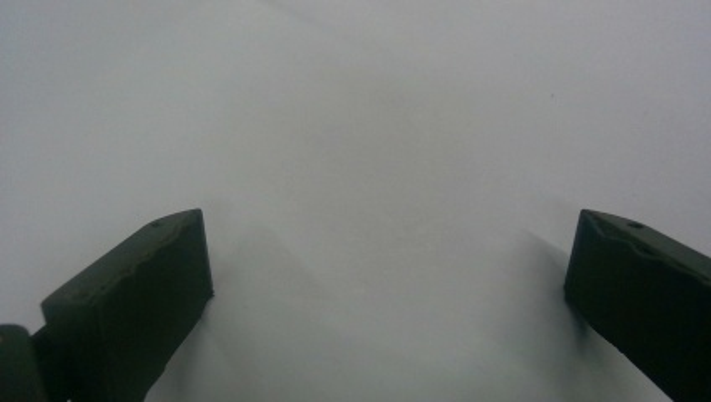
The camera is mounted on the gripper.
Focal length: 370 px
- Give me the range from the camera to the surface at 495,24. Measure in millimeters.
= 142
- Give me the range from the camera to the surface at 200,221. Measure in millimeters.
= 81
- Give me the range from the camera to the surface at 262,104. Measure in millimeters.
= 124
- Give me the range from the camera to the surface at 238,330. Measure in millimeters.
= 91
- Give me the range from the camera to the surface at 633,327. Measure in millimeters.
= 68
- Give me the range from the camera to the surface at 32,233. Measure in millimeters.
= 103
